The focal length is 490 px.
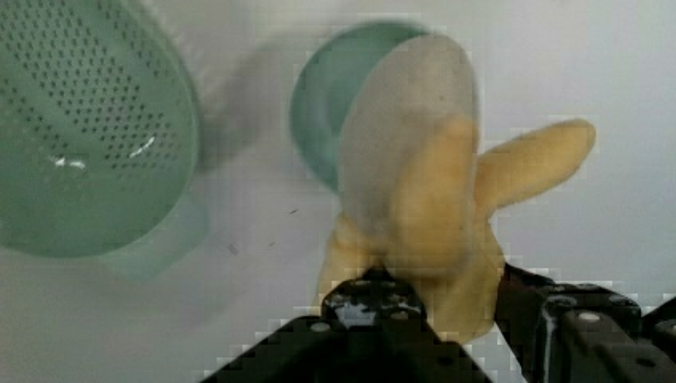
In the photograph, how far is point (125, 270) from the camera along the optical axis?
37.4 centimetres

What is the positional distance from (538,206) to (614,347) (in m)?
0.300

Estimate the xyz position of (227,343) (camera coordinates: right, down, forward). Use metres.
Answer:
(-0.088, 0.118, 0.368)

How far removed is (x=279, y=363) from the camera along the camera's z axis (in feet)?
0.305

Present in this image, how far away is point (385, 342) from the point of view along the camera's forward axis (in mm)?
102

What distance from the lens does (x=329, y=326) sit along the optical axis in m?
0.107

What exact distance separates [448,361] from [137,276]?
33.9 centimetres

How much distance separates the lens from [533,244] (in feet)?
1.224

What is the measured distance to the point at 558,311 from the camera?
12.0 cm

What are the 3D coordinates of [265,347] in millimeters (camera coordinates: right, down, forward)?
(-16, 32, 99)

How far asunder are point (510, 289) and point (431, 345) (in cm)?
6.0

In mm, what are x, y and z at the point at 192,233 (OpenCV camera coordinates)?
(-117, 36, 376)

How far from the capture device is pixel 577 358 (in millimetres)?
103

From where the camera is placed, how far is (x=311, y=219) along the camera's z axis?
0.378 metres

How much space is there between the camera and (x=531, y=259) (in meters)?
0.372
